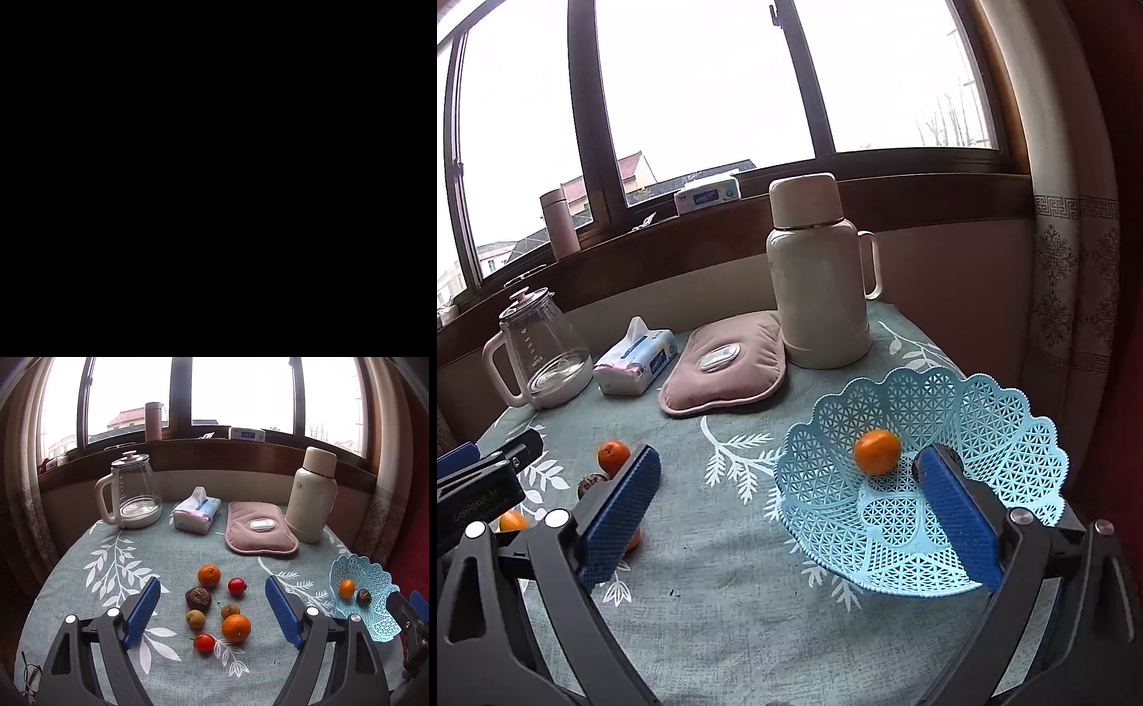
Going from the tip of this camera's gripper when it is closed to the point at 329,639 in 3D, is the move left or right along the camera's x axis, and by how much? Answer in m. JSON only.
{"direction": "right", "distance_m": 0.063}

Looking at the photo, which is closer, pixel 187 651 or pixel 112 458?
pixel 187 651

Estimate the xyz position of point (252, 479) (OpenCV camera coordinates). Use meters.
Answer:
(0.147, -0.202, 0.583)

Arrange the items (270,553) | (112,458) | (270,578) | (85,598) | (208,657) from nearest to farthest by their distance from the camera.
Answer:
(270,578)
(208,657)
(85,598)
(270,553)
(112,458)

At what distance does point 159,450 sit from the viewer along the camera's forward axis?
52.0 centimetres

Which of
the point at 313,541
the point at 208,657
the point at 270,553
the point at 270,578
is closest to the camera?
the point at 270,578

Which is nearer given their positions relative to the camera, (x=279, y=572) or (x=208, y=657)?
(x=208, y=657)

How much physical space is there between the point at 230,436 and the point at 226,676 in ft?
2.067

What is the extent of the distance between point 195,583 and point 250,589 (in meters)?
0.099

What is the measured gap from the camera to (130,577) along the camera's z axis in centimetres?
28.3

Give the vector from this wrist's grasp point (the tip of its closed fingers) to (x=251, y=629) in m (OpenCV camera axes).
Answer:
(0.051, 0.094, 0.062)

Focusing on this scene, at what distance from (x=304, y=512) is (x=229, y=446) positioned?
33.9 cm

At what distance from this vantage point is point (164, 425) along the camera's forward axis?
59.2cm

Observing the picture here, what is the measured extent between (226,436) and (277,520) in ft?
1.271

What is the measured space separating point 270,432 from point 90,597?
827 millimetres

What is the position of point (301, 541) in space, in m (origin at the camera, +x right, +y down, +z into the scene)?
(0.237, 0.018, 0.397)

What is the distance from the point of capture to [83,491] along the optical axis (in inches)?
22.23

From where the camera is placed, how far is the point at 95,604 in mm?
217

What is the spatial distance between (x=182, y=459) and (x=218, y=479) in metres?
0.151

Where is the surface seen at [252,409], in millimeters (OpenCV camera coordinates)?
(173, -547, 559)

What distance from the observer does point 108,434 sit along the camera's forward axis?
592 mm

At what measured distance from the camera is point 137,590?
261mm

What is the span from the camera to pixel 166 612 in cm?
23.2

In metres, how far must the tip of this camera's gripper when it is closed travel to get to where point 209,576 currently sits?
0.140

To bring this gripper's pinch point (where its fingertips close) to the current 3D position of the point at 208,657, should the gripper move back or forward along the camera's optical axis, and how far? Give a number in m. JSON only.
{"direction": "forward", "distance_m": 0.043}

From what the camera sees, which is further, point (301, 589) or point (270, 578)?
point (301, 589)

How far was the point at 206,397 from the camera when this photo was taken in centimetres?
53.3
